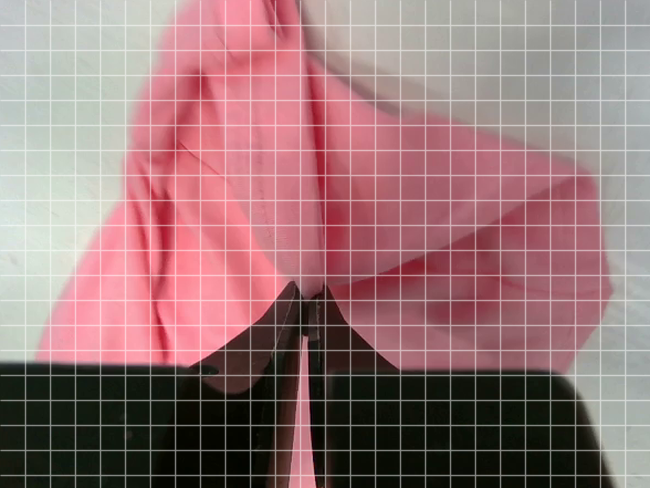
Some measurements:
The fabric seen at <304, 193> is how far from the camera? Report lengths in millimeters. ~175 millimeters
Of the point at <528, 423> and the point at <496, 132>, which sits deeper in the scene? The point at <496, 132>
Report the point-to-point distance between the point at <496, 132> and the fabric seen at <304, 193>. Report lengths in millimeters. ~75 millimeters
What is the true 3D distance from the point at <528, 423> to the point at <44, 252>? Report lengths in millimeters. ~339 millimeters
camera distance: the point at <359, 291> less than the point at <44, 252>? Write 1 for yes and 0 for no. 1
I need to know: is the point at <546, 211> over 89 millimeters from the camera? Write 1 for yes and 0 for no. 1
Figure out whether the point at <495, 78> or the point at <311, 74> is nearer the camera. The point at <495, 78>
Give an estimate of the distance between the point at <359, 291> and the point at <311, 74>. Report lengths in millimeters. ~88 millimeters
